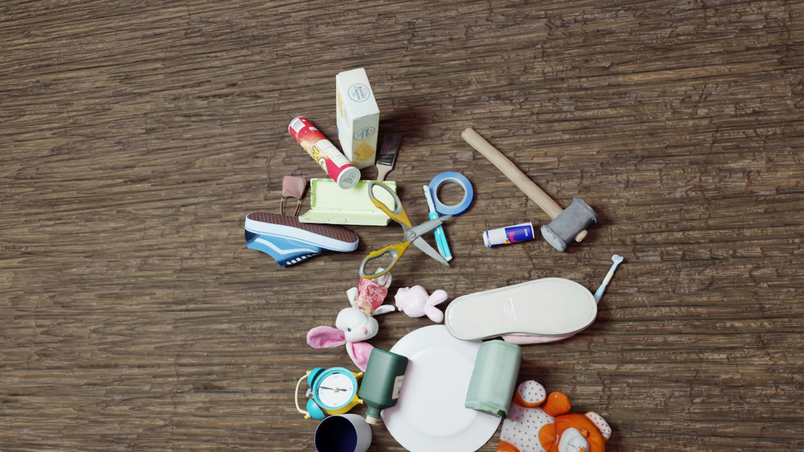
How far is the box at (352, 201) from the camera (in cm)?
118.5
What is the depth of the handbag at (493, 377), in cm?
99.8
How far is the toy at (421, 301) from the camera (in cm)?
109.6
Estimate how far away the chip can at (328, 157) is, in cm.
121.3
